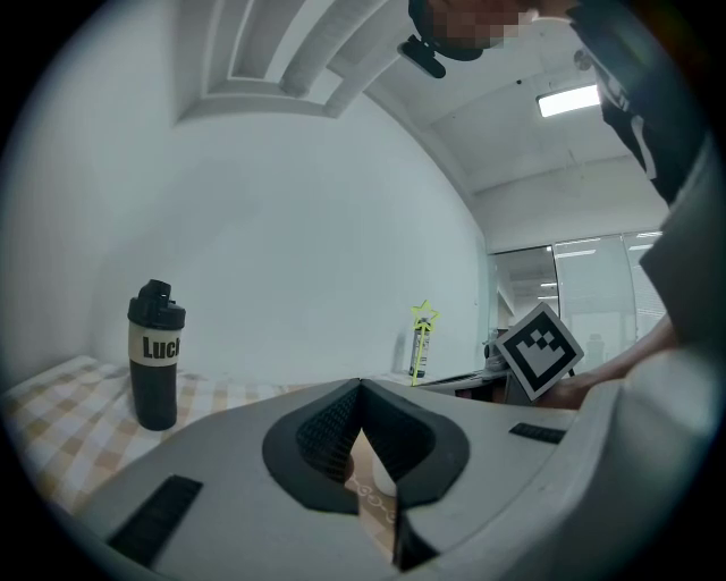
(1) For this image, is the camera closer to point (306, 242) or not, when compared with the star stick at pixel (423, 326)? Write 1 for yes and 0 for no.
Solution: 1
